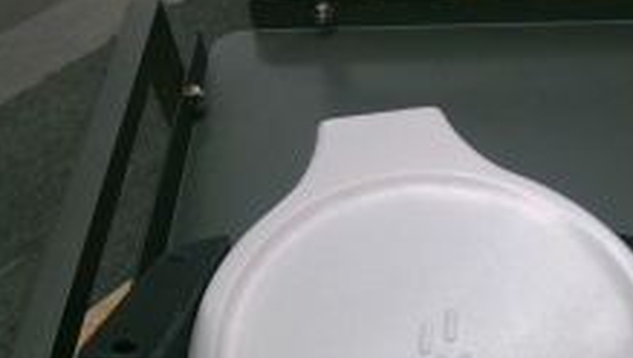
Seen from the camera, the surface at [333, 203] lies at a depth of 8.9 centimeters.
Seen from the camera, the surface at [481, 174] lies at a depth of 9.1 centimeters.
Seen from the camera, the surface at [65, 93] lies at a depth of 148.9 centimeters.
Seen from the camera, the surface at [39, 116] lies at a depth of 144.2 centimeters.
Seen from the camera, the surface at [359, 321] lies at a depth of 8.0 centimeters.
